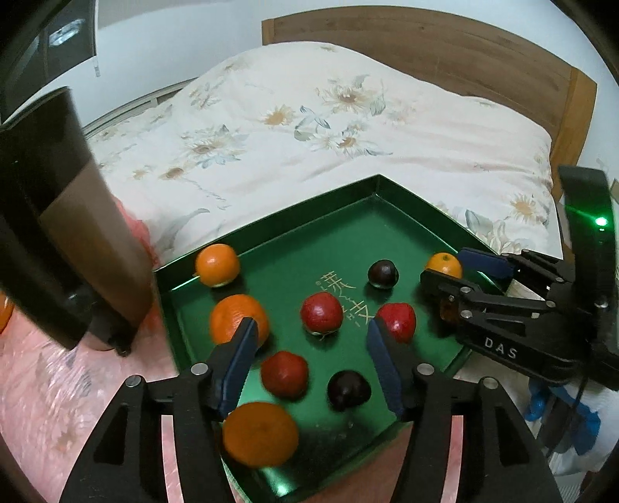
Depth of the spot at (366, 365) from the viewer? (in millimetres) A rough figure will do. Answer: 164 mm.
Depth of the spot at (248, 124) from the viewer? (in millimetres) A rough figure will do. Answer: 483 mm.
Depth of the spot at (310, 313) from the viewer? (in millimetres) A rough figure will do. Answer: 164 mm.
